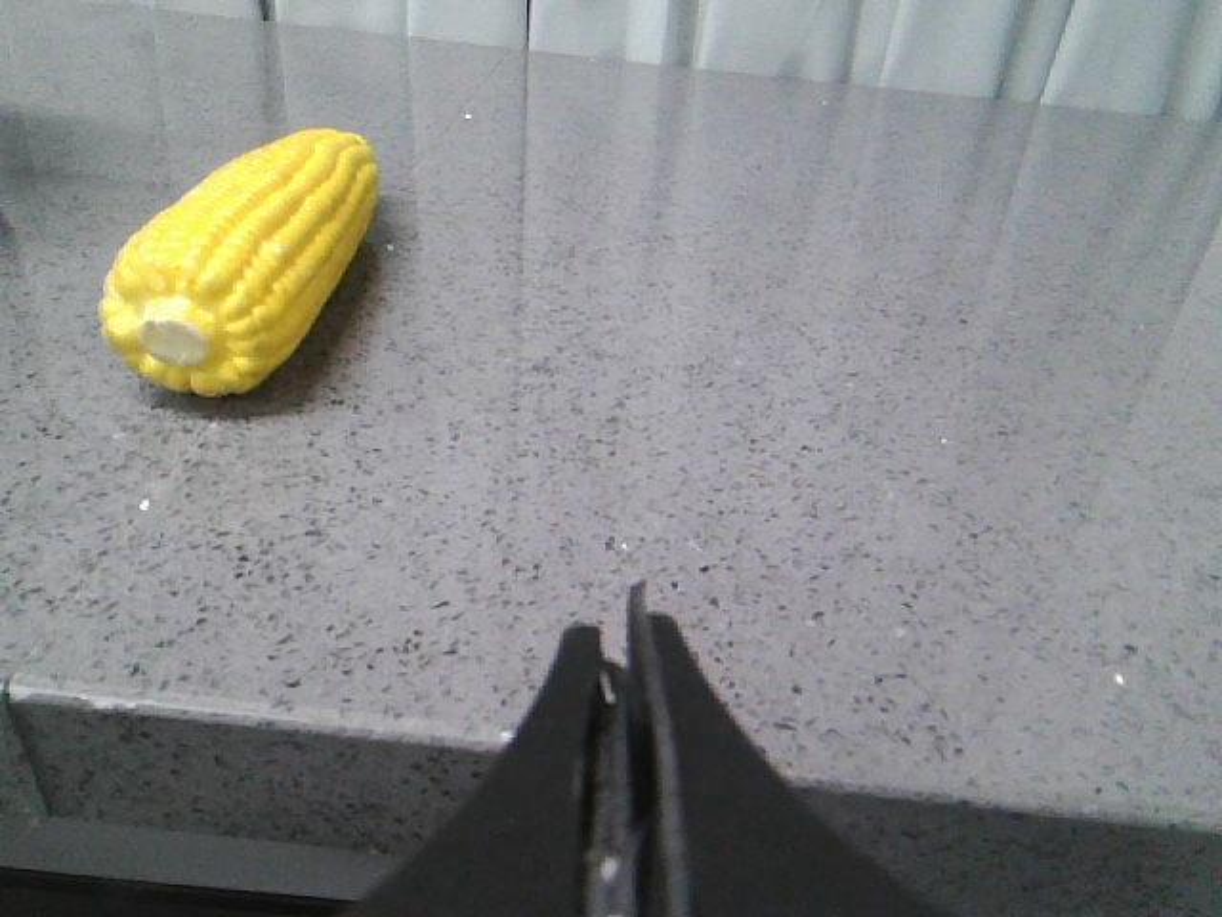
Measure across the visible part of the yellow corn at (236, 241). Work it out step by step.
Physical size ≈ 5.6 cm
Edges: (191, 192), (312, 324)
Apparent size = √((312 − 191)² + (324 − 192)²) = 179 px
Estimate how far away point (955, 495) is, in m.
0.26
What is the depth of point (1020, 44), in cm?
70.3
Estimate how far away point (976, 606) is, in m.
0.22
